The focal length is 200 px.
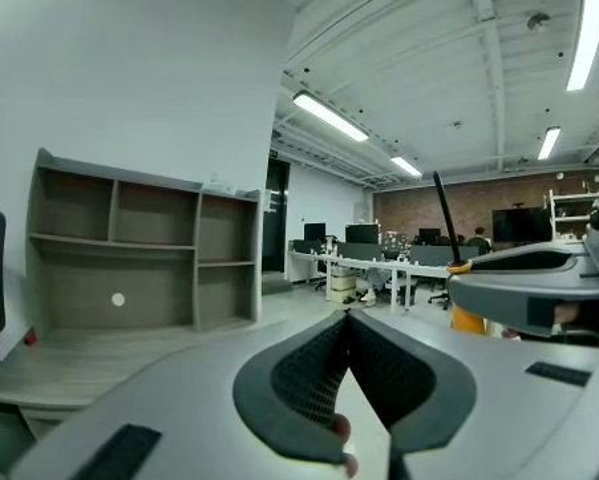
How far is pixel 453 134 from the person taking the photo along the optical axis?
8.129 ft

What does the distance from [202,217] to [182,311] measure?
0.42 meters

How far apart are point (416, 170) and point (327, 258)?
2.61m

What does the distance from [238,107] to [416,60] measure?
1851 mm

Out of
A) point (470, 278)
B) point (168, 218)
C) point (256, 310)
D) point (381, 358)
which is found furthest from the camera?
point (256, 310)

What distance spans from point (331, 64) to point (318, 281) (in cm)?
421.3

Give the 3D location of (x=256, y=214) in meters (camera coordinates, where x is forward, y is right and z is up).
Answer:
(0.932, -0.197, 0.114)

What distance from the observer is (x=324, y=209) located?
481.2cm

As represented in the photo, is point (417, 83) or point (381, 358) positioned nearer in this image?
point (381, 358)

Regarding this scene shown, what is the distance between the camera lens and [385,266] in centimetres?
246.8

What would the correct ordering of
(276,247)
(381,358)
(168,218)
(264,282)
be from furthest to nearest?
(276,247) → (264,282) → (168,218) → (381,358)

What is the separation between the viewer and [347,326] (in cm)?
10.3

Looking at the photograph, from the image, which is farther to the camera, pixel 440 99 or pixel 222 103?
pixel 440 99

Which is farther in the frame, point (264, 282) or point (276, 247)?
point (276, 247)

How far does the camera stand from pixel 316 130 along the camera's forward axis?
308.2 cm

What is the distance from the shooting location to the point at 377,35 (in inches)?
44.53

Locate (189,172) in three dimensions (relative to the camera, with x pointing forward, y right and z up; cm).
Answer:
(83.0, -49.5, 28.2)

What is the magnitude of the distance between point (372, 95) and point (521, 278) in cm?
275.8

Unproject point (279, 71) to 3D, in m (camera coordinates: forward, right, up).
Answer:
(1.031, -0.176, 1.055)

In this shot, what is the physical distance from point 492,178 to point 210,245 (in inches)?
214.20

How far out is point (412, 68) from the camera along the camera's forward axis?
141.4 centimetres

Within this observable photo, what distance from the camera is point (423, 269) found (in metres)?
2.09

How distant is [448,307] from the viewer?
255.5 cm
